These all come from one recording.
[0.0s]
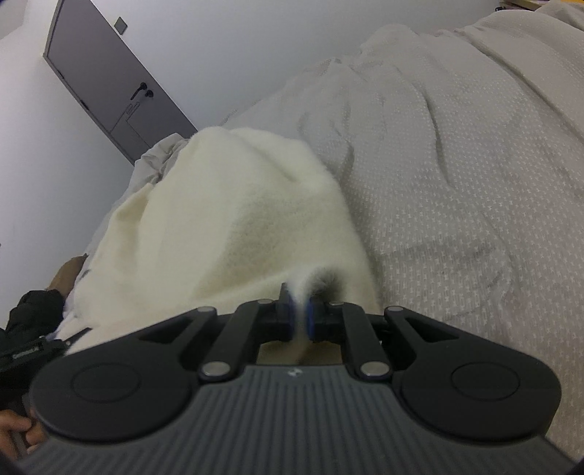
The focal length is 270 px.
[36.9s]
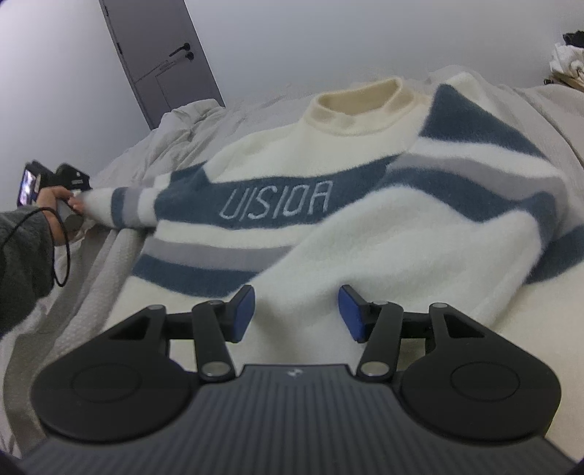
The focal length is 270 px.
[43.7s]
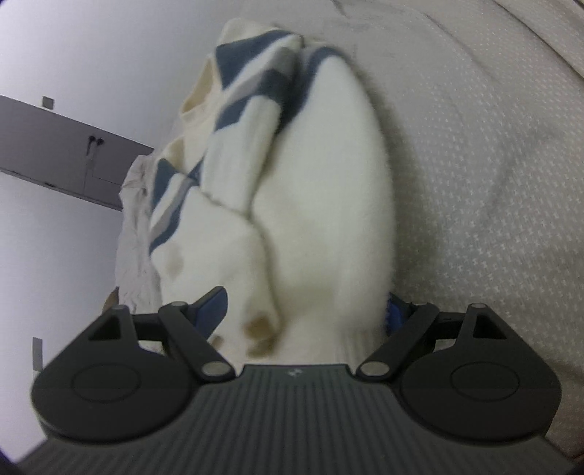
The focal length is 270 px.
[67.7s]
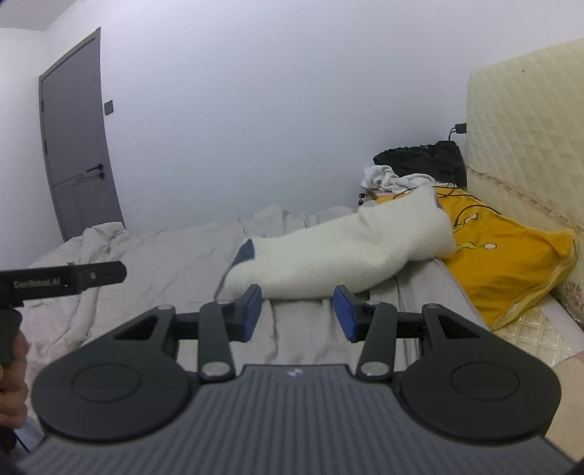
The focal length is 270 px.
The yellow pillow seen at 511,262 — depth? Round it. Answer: 34 centimeters.
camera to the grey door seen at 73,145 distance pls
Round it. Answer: 144 centimeters.
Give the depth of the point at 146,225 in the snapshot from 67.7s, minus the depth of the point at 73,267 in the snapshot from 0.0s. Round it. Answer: 84 centimeters.
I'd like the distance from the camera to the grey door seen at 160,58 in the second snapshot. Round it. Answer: 136 centimeters.
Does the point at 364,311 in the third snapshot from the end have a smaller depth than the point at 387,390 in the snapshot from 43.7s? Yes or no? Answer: No.
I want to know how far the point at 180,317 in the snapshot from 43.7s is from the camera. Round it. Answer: 8 centimeters.
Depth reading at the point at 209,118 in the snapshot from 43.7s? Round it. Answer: 42 centimeters.
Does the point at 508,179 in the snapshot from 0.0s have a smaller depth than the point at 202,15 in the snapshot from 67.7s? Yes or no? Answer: Yes.
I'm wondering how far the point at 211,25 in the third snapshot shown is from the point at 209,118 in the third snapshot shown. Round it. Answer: 84 centimeters.
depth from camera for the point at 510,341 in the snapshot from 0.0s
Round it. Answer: 10 centimeters.
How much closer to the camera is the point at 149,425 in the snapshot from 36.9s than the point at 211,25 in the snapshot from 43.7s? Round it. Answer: 82 centimeters.
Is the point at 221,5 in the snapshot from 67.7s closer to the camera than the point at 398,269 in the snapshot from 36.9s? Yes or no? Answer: No.
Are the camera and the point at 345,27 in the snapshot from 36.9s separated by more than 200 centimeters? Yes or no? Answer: No.
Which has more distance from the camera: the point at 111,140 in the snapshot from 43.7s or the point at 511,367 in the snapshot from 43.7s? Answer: The point at 111,140 in the snapshot from 43.7s.
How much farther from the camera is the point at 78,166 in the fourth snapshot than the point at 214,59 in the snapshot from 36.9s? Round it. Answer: 28 centimeters.
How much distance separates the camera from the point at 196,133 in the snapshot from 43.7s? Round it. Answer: 45 centimeters.
